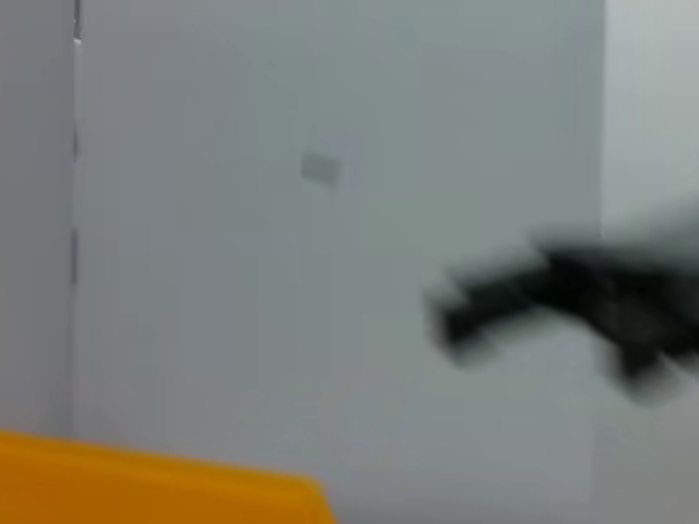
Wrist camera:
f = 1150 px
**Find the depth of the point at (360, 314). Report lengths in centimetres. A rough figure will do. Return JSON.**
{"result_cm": 84}

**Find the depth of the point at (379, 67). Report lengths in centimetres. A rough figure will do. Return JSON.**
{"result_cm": 83}

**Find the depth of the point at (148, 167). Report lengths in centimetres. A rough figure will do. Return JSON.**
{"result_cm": 87}

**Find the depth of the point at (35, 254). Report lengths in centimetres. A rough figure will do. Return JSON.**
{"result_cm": 83}

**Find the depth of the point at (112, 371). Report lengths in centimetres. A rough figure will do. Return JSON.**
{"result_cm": 89}

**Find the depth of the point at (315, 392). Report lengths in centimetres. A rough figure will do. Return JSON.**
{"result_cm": 85}

